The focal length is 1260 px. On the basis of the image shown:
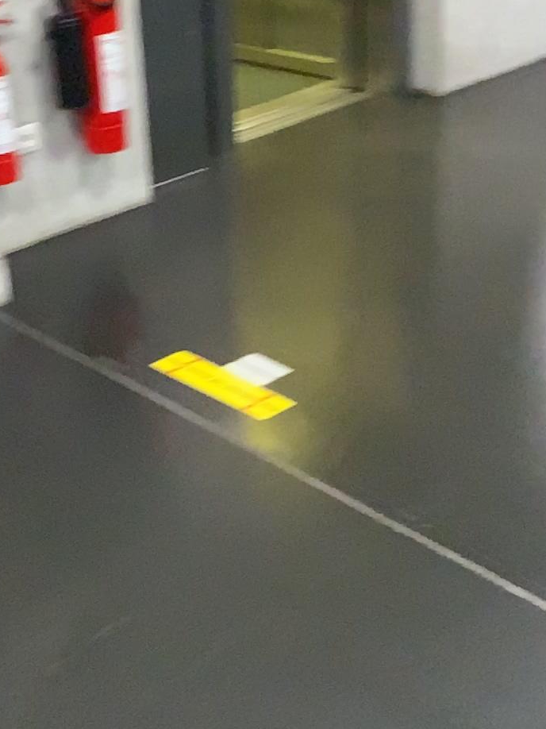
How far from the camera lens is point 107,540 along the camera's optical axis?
98.9 inches

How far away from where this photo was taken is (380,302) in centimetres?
342

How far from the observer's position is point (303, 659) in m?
2.20

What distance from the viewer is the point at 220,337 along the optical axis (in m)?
3.27

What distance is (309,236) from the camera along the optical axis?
3.85 metres

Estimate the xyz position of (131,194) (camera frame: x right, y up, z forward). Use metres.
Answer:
(-0.47, 0.57, 4.18)

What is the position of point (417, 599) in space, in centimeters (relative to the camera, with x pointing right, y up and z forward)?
(25, -42, 233)

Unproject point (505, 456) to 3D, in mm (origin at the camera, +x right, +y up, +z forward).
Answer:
(489, -191, 2735)

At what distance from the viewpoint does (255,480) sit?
268 centimetres

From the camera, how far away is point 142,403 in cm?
298

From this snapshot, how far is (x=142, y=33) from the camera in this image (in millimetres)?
4088

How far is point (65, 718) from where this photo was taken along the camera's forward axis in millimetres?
2087
